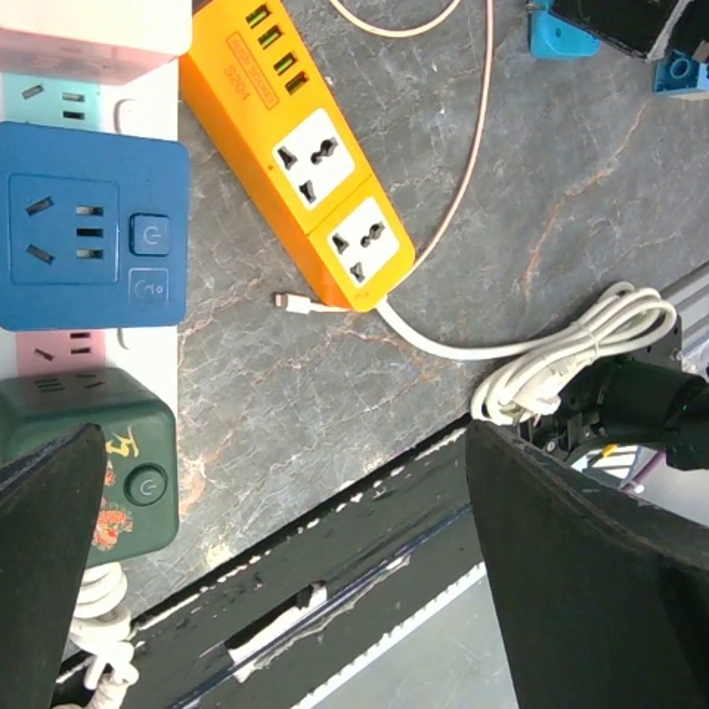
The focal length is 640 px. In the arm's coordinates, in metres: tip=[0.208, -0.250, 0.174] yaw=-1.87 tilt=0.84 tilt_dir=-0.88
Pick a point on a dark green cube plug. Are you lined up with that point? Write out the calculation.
Dark green cube plug: pixel (39, 406)
Where the gripper would land if lowered vertically: (112, 344)
Gap right in the picture ≈ -0.039 m
Gap up in the picture ≈ -0.008 m
Picture right, in the arm's axes = (cos(yaw), sin(yaw)) = (cos(-1.87), sin(-1.87)) = (-0.295, -0.956)
Picture up, in the arm's axes = (-sin(yaw), cos(yaw)) = (0.956, -0.295)
Move = gap right · picture right + gap up · picture up = -0.039 · (-0.295, -0.956) + (-0.008) · (0.956, -0.295) = (0.004, 0.040) m
Goal = tip + move = (0.208, -0.250) + (0.004, 0.040) = (0.212, -0.210) m
Length of the move = √(0.004² + 0.040²) = 0.040 m
Lined up (within 0.02 m)? 0.040 ≥ 0.02, so no
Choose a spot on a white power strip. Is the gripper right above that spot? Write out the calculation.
White power strip: pixel (139, 104)
Where the gripper would land if lowered vertically: (112, 344)
Gap right in the picture ≈ 0.015 m
Gap up in the picture ≈ 0.095 m
Picture right, in the arm's axes = (cos(yaw), sin(yaw)) = (cos(-1.87), sin(-1.87)) = (-0.295, -0.956)
Picture up, in the arm's axes = (-sin(yaw), cos(yaw)) = (0.956, -0.295)
Move = gap right · picture right + gap up · picture up = 0.015 · (-0.295, -0.956) + 0.095 · (0.956, -0.295) = (0.086, -0.042) m
Goal = tip + move = (0.208, -0.250) + (0.086, -0.042) = (0.294, -0.292) m
Length of the move = √(0.086² + (-0.042)²) = 0.096 m
Lined up (within 0.02 m)? 0.096 ≥ 0.02, so no
